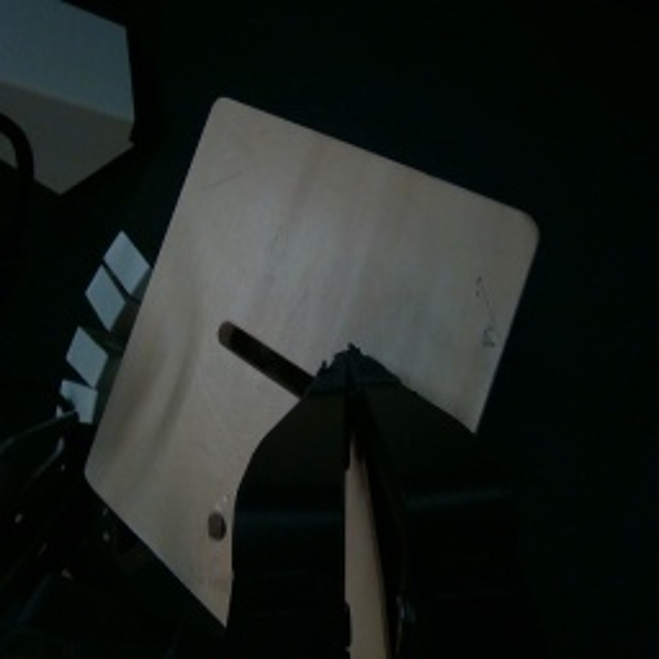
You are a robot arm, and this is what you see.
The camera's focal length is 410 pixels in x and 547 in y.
The depth of the spot at (423, 420) is 0.094 m.
The spot at (230, 495) lies at a distance from the spot at (423, 420) of about 0.120 m.
distance from the spot at (446, 492) to the spot at (289, 531) is roughly 0.029 m
The camera sees the spot at (230, 495) at a depth of 0.184 m.
Measured from the camera, the spot at (490, 490) is 0.072 m away.
Along the camera's viewing axis, the spot at (441, 472) is 0.076 m out.
Between the spot at (446, 492) and the spot at (225, 601), the object deeper in the scene is the spot at (225, 601).
